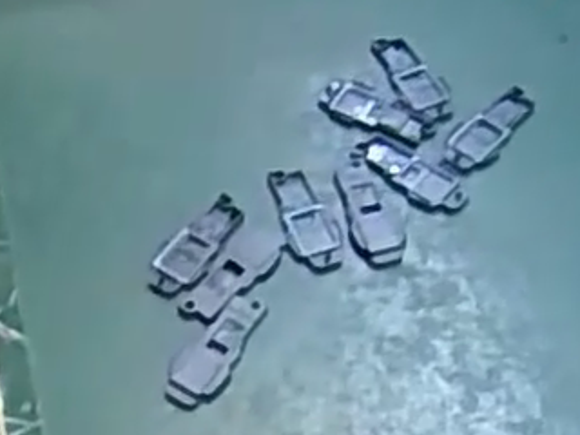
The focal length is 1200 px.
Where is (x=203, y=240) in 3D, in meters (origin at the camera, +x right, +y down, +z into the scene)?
(-0.027, 0.007, 0.377)

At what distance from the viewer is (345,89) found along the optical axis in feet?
1.364

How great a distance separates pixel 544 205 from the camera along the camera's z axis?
39.3 cm

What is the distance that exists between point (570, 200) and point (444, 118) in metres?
0.049

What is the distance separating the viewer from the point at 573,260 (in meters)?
0.381

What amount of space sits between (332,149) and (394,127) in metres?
0.023

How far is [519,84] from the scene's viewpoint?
1.363 ft

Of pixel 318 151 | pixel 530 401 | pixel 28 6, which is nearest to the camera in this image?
pixel 530 401

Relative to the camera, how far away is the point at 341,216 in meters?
0.385

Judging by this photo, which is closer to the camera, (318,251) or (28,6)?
(318,251)

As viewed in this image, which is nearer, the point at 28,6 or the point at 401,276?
the point at 401,276

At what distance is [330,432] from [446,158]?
0.344 ft

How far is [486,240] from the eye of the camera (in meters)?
0.382

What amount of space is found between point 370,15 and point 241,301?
0.425 feet

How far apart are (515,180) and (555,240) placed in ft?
0.083

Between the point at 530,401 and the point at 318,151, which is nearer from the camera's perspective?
the point at 530,401

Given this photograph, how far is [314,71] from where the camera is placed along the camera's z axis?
423mm

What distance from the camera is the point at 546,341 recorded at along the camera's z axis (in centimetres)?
36.1

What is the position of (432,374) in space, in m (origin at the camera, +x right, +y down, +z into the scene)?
(0.042, 0.046, 0.355)

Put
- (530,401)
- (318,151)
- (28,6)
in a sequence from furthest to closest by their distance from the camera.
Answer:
1. (28,6)
2. (318,151)
3. (530,401)

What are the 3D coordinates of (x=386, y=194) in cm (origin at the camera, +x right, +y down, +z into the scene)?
(3.1, -0.7, 39.0)

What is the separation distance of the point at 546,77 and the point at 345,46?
0.070 metres

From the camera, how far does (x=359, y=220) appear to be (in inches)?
15.11
